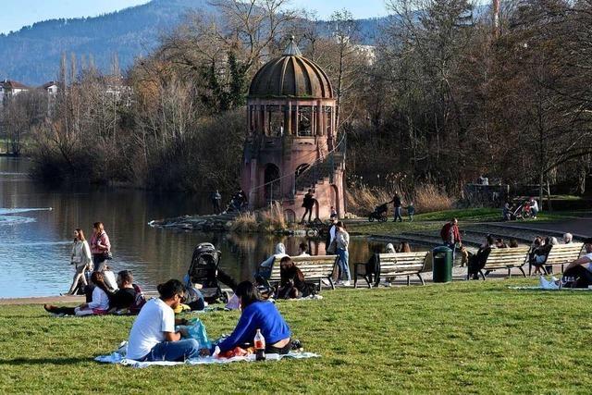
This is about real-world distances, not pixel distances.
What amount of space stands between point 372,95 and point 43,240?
3652 cm

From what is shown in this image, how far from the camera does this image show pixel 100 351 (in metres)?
14.6

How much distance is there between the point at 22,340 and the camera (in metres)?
15.4

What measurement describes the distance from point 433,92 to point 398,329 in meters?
55.3

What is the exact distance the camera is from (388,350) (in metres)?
14.4

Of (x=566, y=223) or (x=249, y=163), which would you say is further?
(x=249, y=163)

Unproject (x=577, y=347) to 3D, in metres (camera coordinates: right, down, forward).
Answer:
(3.63, 1.93, 14.47)

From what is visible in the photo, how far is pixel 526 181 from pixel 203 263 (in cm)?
3541

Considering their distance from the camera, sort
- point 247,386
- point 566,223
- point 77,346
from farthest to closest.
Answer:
point 566,223 → point 77,346 → point 247,386

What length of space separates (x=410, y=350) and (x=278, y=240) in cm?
3533

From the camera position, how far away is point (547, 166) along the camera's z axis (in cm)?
5056

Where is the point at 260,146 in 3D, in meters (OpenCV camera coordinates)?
(-1.88, -2.68, 59.22)

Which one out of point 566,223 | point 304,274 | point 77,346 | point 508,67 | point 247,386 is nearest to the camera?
point 247,386

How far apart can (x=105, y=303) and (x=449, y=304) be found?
5.60 meters

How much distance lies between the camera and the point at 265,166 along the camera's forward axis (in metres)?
59.4

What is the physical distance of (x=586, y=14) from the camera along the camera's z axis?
47.2m

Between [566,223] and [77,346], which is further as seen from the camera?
[566,223]

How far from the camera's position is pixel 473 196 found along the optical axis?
2105 inches

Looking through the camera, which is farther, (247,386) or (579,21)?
(579,21)

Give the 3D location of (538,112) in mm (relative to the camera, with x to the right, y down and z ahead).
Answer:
(10679, -3743, 49406)

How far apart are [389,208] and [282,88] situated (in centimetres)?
834

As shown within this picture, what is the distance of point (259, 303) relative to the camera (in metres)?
14.2

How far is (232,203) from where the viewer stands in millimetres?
58625
